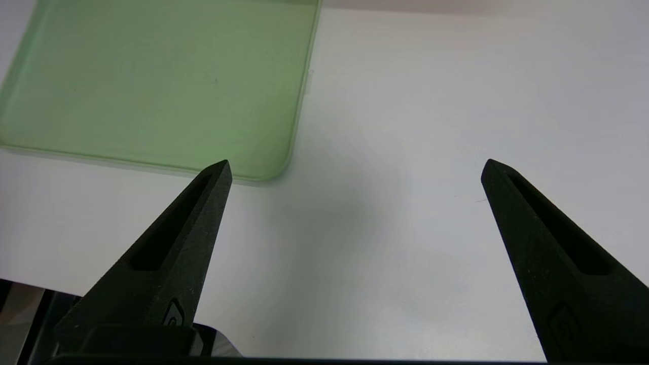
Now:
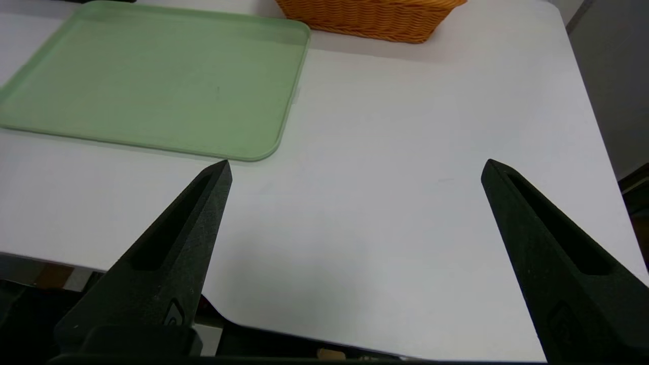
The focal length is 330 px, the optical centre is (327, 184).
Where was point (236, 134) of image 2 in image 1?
[241, 144]
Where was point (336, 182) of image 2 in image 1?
[358, 204]
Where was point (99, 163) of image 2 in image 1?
[102, 187]
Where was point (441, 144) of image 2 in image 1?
[490, 146]
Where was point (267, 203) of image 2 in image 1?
[281, 232]
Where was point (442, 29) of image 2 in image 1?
out of view
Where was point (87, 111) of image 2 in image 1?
[80, 121]
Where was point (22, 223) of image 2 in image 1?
[42, 257]
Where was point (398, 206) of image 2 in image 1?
[431, 234]
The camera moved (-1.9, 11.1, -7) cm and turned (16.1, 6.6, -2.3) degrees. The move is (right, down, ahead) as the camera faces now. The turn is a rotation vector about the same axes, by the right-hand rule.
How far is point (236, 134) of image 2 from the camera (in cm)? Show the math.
Same point in image 1: (241, 144)
Lens distortion: small
Without the rotation = (241, 144) rotated by (-16.1, -6.6, 2.3) degrees = (198, 233)
Parallax in y = 233 - 134 = 99 px
Pixels from centre = 233 - 184 = 49 px
Depth = (focal length × move down - pixels from centre × move ahead) / parallax = (330 × 11.1 - 49 × (-7)) / 99 = (3663 - (-343)) / 99 = 4006 / 99 = 40.5 cm
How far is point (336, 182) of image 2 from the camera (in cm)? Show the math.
Same point in image 1: (358, 204)
Lens distortion: small
Without the rotation = (358, 204) rotated by (-16.1, -6.6, 2.3) degrees = (318, 302)
Parallax in y = 302 - 182 = 120 px
Pixels from centre = 302 - 184 = 118 px
Depth = (focal length × move down - pixels from centre × move ahead) / parallax = (330 × 11.1 - 118 × (-7)) / 120 = (3663 - (-826)) / 120 = 4489 / 120 = 37.4 cm
